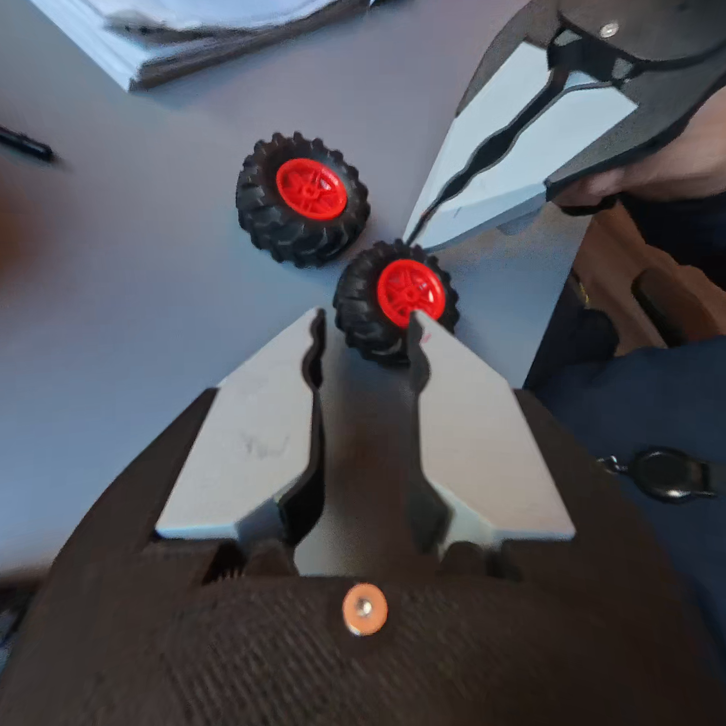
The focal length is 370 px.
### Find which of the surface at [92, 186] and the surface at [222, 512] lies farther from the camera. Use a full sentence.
Between the surface at [222, 512] and the surface at [92, 186], the one that lies farther from the camera is the surface at [92, 186].

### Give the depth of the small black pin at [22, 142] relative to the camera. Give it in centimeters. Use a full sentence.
The small black pin at [22, 142] sits 12.9 centimetres from the camera.

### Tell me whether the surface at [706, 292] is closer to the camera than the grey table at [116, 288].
Nope

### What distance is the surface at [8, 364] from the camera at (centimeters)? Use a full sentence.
The z-distance from the camera to the surface at [8, 364] is 11.5 centimetres.

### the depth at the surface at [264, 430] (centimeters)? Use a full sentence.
The estimated depth of the surface at [264, 430] from the camera is 8.3 centimetres.

